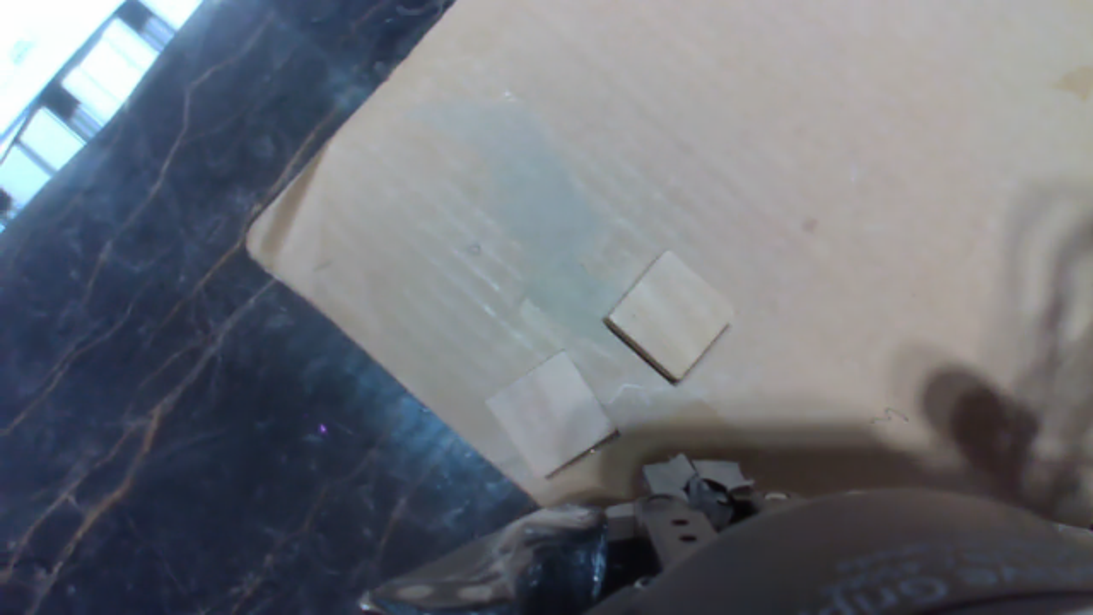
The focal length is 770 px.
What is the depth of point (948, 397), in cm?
27.5
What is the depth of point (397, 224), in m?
0.275
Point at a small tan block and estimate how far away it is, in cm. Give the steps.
Pixel: (670, 316)
Opposite edges: (640, 352), (702, 280)
Span in pixels = √((702 − 640)² + (352 − 280)²) = 95 px
Physical span ≈ 3.0 cm
Depth = focal length × physical span / span in pixels = 770 × 3.0 / 95 = 24.3 cm
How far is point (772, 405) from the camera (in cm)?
27.4
